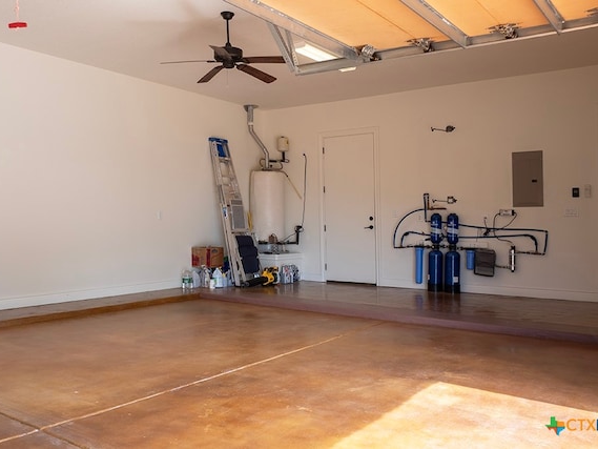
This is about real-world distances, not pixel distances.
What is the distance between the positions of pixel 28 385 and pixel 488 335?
159 inches

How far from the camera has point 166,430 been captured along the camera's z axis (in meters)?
3.02

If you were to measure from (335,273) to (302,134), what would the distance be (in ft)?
8.17

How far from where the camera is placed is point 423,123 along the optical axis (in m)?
8.00

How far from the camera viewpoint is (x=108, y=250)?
7302mm

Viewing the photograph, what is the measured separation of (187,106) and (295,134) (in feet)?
6.50

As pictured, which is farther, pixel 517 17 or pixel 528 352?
pixel 528 352

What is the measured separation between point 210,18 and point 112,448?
4.03 m

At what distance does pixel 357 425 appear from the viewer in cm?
305

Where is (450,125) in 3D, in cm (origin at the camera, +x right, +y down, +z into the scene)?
(220, -143, 775)

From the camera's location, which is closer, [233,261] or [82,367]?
[82,367]

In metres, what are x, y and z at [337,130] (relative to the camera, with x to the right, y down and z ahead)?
(0.65, -1.55, 8.89)

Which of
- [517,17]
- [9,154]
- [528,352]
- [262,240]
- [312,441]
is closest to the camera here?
[312,441]

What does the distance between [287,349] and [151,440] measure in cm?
205

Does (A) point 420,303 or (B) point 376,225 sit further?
(B) point 376,225

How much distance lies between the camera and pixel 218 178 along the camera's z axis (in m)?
8.69

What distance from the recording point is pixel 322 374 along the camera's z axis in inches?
159

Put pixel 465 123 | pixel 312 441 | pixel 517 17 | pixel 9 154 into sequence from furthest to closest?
pixel 465 123 > pixel 9 154 > pixel 517 17 > pixel 312 441

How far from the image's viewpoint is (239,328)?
5.74m

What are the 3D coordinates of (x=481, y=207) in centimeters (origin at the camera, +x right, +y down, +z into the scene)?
(258, -24, 752)

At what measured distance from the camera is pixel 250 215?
9.40 m

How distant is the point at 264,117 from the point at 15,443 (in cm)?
755

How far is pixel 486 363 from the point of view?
4300 mm
